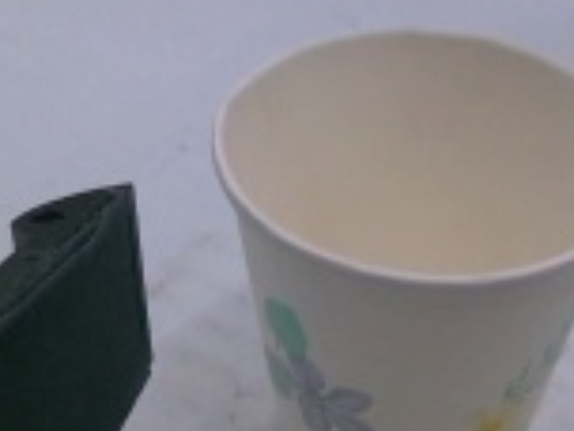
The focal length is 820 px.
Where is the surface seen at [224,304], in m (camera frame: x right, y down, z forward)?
(-0.016, 0.023, 0.220)

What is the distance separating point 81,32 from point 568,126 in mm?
242

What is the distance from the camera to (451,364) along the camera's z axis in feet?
0.405

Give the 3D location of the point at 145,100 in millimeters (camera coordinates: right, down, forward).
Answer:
(-49, -41, 300)

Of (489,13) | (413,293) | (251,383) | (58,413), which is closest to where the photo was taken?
(58,413)

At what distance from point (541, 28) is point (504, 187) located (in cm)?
20.4

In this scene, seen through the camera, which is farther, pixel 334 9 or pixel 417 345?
pixel 334 9

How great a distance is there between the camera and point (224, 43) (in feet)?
1.094

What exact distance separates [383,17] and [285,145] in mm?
211

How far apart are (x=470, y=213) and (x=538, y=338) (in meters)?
0.050

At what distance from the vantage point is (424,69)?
0.163 metres

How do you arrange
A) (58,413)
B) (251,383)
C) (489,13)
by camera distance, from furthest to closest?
(489,13)
(251,383)
(58,413)

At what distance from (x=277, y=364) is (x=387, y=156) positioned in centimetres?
5.0

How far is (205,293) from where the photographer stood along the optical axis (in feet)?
0.734

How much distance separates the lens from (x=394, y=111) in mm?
167

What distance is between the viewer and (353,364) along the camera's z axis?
0.129m

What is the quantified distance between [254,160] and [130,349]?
0.176 ft

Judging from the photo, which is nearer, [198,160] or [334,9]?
[198,160]

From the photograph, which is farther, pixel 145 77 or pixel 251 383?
pixel 145 77

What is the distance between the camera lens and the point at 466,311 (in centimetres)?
11.3

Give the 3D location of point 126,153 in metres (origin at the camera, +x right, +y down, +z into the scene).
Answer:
(-0.051, -0.020, 0.275)

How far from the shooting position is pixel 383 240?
0.179 meters

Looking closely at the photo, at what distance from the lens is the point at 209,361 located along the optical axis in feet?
0.676
